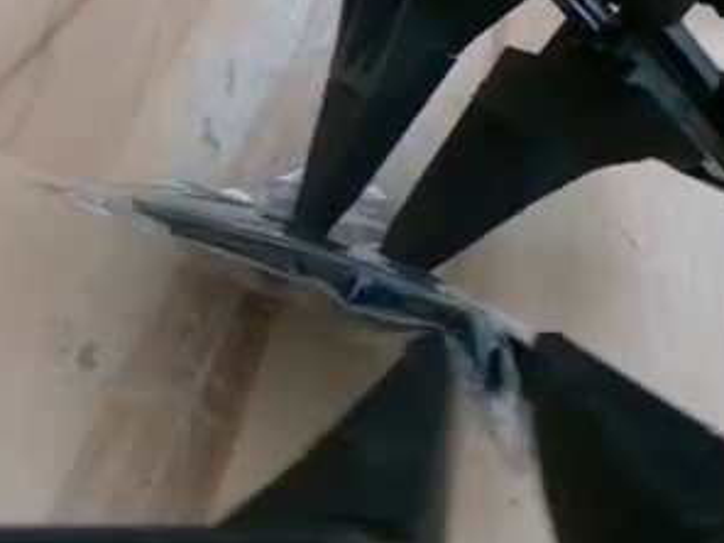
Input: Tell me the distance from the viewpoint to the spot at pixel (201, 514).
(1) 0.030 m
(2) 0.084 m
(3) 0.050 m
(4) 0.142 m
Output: 4
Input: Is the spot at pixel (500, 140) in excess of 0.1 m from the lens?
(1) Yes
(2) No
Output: 1
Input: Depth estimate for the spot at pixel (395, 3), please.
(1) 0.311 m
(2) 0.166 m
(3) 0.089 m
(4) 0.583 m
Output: 2
